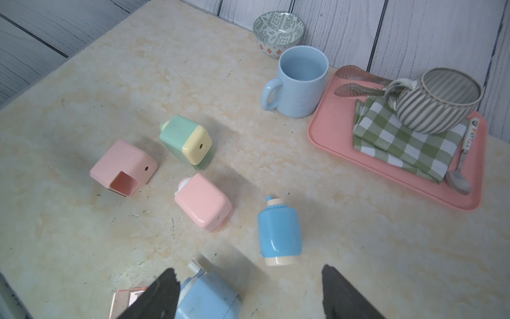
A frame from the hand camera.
* **end effector lateral offset to the pink pencil sharpener at 200,198:** left by 7.2 centimeters
* **jaw tips to the pink pencil sharpener at 200,198 forward along the gripper's axis:** 14.4 centimeters
